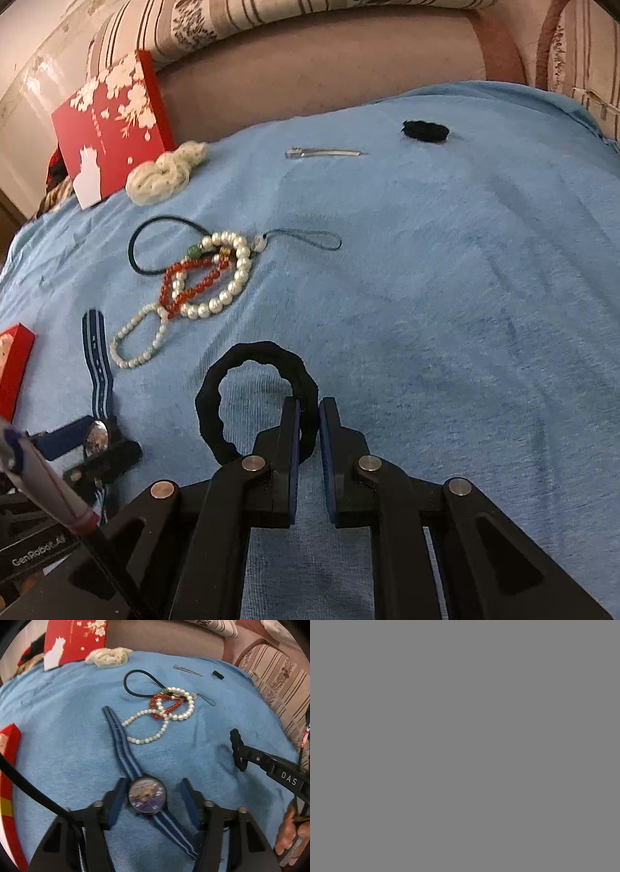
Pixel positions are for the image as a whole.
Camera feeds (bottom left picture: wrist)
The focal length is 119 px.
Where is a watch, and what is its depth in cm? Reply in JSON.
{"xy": [147, 798], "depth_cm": 10.1}
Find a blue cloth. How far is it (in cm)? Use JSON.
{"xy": [58, 740], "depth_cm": 12.5}
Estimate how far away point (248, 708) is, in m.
0.241
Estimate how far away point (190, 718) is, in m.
0.179
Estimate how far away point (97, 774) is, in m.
0.119
